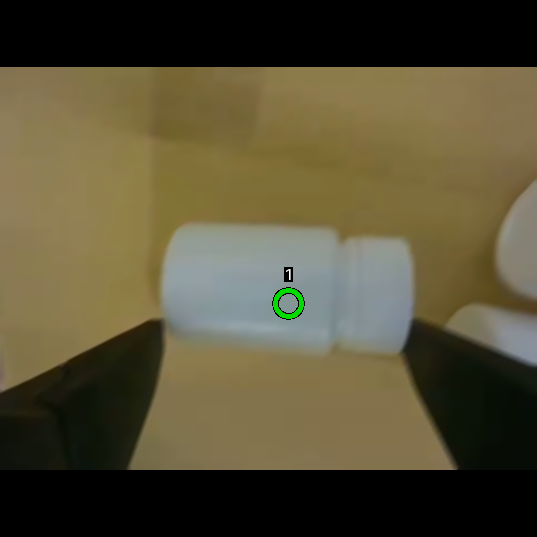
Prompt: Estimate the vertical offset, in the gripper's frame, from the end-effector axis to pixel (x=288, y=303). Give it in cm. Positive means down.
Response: -2

